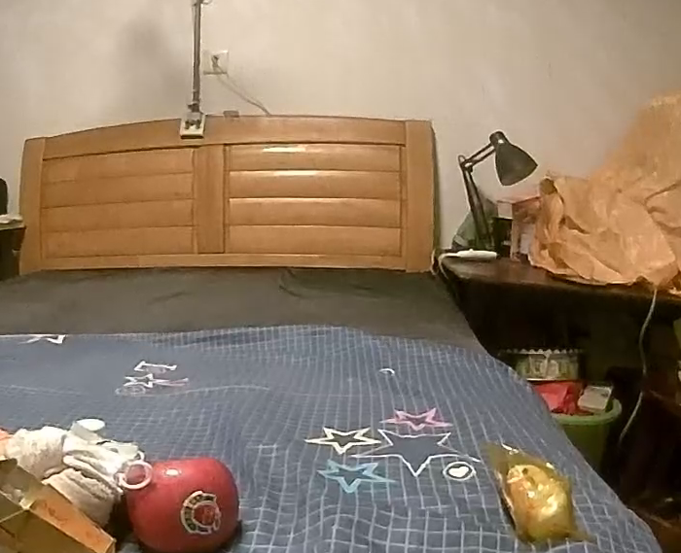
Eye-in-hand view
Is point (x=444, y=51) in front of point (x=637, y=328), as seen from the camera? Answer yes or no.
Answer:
no
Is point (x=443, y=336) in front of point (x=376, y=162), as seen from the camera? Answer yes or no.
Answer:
yes
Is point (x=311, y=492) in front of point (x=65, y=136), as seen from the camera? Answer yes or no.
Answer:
yes
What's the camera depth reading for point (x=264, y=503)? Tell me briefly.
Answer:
From where the picture was taken, point (x=264, y=503) is about 0.43m away.
